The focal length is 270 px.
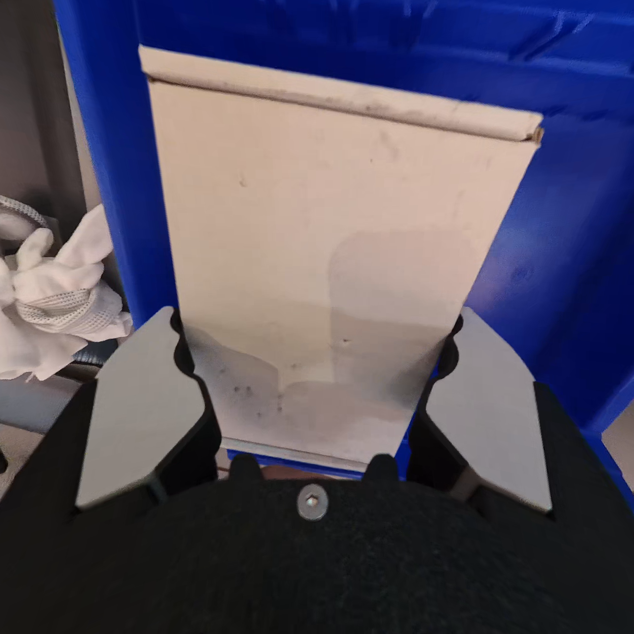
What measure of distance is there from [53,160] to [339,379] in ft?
0.809

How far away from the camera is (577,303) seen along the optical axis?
0.654 feet

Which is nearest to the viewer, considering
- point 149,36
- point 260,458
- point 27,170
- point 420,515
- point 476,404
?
point 420,515

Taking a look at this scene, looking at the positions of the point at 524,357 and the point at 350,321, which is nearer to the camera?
the point at 350,321

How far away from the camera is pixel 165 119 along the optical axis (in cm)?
7.3

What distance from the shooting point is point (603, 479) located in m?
0.056

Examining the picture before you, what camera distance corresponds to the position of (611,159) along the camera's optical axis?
0.517 feet

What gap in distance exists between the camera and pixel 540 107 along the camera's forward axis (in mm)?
139

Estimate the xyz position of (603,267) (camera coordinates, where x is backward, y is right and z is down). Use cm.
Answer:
(-18.6, 20.0, -3.4)

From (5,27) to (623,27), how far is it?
0.964ft

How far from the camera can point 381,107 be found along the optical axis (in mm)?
67

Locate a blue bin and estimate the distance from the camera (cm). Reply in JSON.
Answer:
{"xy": [566, 171], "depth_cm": 16.2}

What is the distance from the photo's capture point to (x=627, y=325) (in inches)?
6.82

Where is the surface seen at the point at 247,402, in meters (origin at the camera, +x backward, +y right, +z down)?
(-0.124, -0.032, 0.040)

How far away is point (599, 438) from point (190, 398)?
274 mm

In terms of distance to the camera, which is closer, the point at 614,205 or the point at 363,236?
the point at 363,236

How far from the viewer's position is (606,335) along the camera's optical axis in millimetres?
184

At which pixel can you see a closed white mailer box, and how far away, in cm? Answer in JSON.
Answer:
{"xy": [325, 206], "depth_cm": 8.0}

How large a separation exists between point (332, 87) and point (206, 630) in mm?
106
